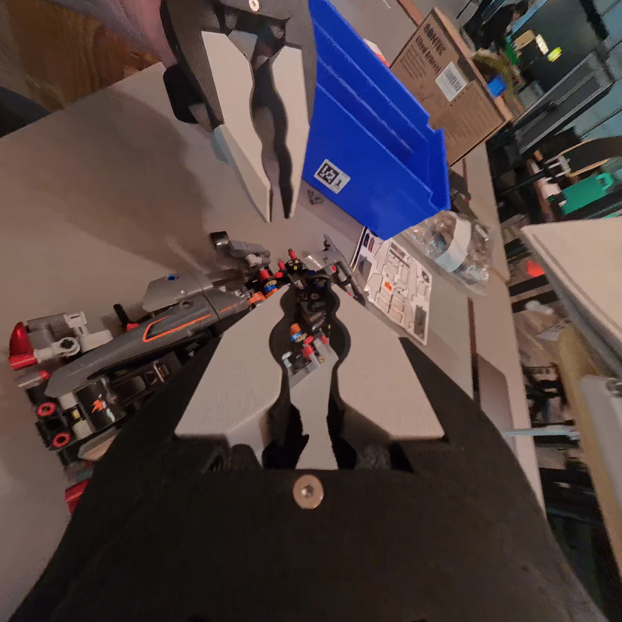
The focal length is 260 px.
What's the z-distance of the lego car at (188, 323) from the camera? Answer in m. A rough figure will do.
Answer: The camera is 0.16 m from the lego car at (188, 323).
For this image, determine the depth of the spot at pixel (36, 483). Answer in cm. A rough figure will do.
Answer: Its depth is about 14 cm.
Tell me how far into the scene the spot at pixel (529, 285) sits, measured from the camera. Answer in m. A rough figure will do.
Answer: Looks like 2.12 m.
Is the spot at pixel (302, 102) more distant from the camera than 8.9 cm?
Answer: Yes.
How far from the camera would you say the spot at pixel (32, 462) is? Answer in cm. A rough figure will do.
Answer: The spot at pixel (32, 462) sits about 14 cm away.
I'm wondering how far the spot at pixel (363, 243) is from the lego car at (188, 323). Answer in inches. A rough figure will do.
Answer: It comes to 11 in.
